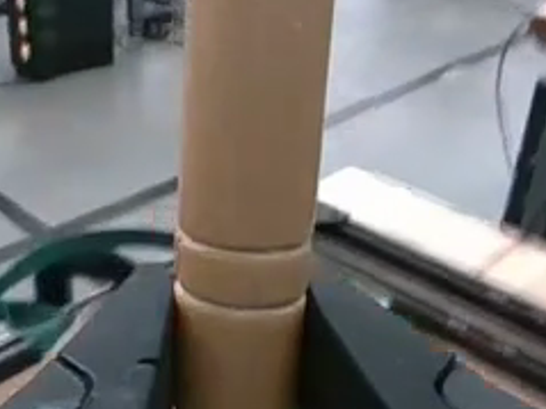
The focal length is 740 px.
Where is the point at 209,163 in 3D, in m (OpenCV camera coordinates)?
(-0.007, -0.005, 0.082)

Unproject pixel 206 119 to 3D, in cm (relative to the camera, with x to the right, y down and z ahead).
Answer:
(-0.7, -0.9, 8.1)

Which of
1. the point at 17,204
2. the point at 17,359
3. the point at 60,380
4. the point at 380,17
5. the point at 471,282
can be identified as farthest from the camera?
the point at 380,17

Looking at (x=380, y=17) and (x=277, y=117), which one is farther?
(x=380, y=17)

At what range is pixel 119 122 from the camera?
290.4 cm

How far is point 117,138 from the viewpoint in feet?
9.103

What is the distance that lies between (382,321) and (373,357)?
0.010 metres

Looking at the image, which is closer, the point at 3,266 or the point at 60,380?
the point at 60,380

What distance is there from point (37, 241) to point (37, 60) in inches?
52.86

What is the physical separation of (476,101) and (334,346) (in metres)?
3.353

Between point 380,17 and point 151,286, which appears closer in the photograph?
point 151,286

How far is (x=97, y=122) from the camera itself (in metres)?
2.890

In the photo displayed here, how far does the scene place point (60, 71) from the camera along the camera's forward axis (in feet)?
10.781

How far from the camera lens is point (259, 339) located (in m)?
0.088

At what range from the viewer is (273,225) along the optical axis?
8.3cm

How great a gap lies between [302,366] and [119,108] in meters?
3.020

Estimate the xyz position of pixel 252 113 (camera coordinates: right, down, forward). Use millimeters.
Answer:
(-2, -10, 79)

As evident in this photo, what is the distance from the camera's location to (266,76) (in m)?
0.078

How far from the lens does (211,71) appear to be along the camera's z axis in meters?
0.079

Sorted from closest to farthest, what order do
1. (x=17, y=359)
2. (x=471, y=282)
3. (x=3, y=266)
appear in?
1. (x=17, y=359)
2. (x=471, y=282)
3. (x=3, y=266)

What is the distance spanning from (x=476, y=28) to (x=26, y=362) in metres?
3.977

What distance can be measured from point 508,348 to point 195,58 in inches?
20.76

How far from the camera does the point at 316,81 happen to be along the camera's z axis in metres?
0.082
